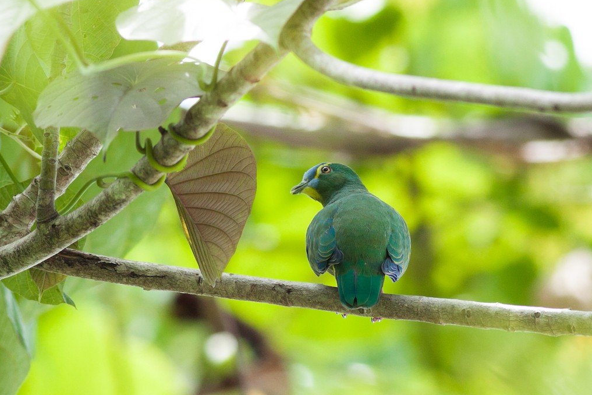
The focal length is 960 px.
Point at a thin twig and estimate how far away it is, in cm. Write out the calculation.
Location: (48, 178)
Endpoints: (43, 233), (52, 127)
Apparent size = sqrt((52 - 43)^2 + (233 - 127)^2) = 106 px
Actual size: about 12.2 cm
Depth = focal length * actual size / apparent size = 960 * 12.2 / 106 = 110.5 cm
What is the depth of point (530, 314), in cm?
119.7
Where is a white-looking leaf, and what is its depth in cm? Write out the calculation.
Location: (205, 18)
Endpoints: (116, 21), (292, 13)
Apparent size = sqrt((292 - 116)^2 + (21 - 13)^2) = 176 px
Actual size: about 18.4 cm
Depth = focal length * actual size / apparent size = 960 * 18.4 / 176 = 100.4 cm
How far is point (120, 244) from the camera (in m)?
1.689
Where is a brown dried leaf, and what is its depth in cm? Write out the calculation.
Location: (215, 198)
Endpoints: (206, 279), (224, 124)
Apparent size = sqrt((224 - 206)^2 + (279 - 124)^2) = 156 px
Actual size: about 20.0 cm
Depth = focal length * actual size / apparent size = 960 * 20.0 / 156 = 123.1 cm
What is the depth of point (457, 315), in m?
1.217
